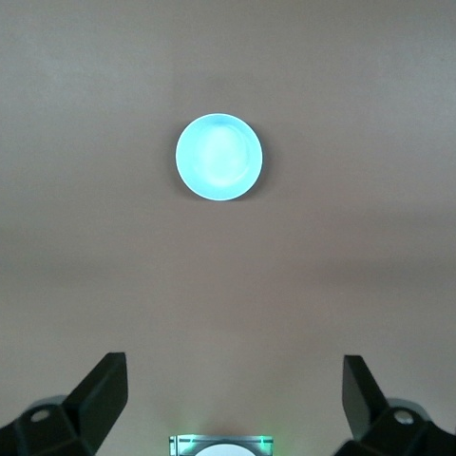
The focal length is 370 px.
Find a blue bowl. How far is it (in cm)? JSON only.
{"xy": [218, 156], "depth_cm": 55.1}
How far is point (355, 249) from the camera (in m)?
0.602
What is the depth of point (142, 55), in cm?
51.3
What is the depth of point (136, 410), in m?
0.666
